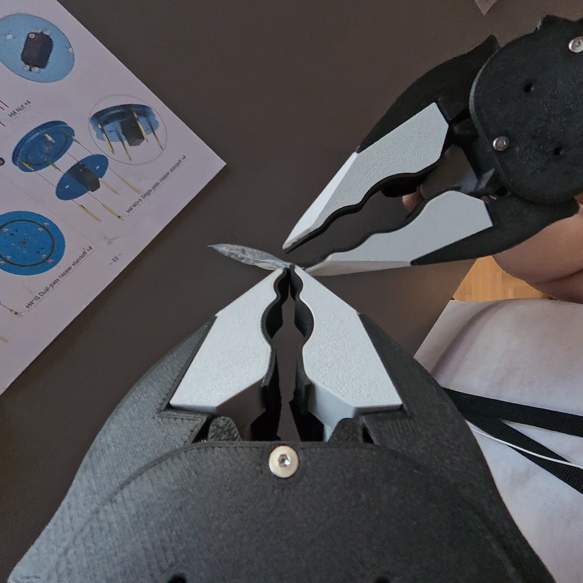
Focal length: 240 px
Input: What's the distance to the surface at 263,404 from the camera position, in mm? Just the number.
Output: 74
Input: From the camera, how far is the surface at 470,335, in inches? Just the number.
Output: 10.5
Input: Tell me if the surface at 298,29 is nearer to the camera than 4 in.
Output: nope
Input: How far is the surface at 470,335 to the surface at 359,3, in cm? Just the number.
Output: 33.8
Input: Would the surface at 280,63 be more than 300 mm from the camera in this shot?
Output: nope
